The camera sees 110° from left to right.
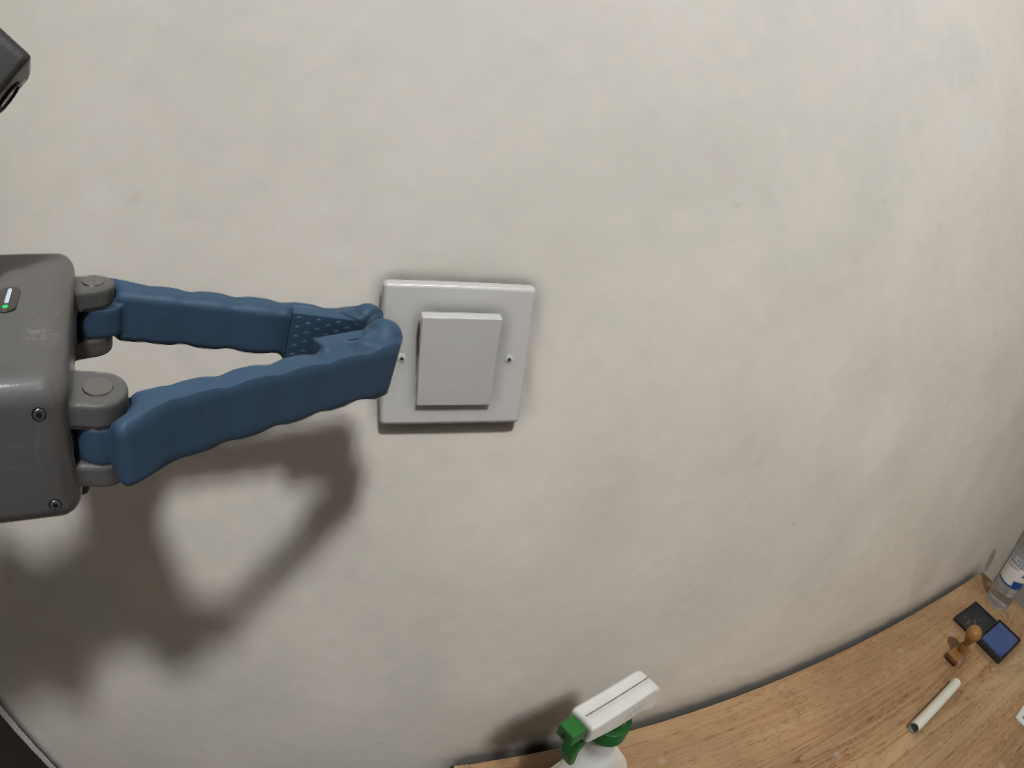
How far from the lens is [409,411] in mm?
306

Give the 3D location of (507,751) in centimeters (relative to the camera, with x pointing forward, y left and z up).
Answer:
(52.9, 0.5, -43.8)

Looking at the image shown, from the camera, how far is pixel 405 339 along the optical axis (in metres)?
0.287

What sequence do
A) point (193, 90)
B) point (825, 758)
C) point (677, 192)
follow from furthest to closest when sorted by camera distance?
point (825, 758)
point (677, 192)
point (193, 90)

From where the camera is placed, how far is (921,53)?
11.67 inches

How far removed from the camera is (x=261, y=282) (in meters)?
0.261

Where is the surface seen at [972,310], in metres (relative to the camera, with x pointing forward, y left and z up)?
(0.440, -0.523, 0.084)

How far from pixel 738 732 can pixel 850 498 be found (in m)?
0.345

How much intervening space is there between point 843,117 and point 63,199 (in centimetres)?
51.2

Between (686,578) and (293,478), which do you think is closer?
(293,478)

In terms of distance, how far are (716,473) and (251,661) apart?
16.67 inches

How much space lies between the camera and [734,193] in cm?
31.1

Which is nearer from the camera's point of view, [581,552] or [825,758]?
[581,552]

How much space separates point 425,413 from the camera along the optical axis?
30.9 centimetres

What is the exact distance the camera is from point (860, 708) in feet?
1.844

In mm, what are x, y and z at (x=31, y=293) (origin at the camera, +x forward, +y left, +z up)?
(116, 150, 28)

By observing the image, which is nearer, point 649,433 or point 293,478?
point 293,478

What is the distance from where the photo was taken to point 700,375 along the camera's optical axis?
1.189 ft

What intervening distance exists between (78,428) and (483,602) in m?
0.349

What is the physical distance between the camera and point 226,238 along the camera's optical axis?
0.808 ft

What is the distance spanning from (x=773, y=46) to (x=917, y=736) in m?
0.883

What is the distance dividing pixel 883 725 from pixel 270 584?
821 millimetres

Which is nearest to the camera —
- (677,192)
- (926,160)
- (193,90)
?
(193,90)
